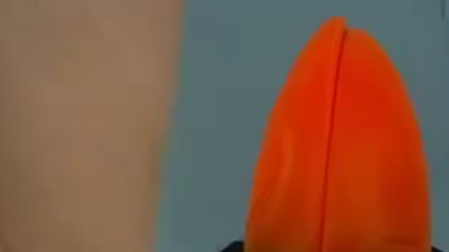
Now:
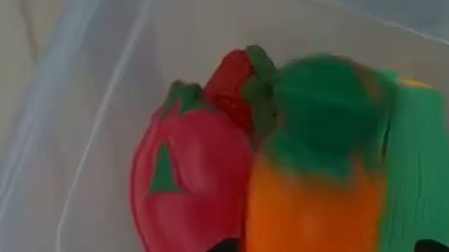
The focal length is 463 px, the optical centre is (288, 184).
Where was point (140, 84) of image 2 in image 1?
out of view
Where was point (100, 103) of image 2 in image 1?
out of view
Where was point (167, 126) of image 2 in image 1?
out of view
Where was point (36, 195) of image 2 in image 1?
out of view
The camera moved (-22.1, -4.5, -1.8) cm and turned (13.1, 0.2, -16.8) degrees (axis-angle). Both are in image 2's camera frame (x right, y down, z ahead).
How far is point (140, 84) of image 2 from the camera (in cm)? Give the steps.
Same point in image 1: out of view, so can't triangulate
Estimated depth ≈ 19.6 cm
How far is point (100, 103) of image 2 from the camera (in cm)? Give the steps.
Same point in image 1: out of view, so can't triangulate
Estimated depth ≈ 19.4 cm
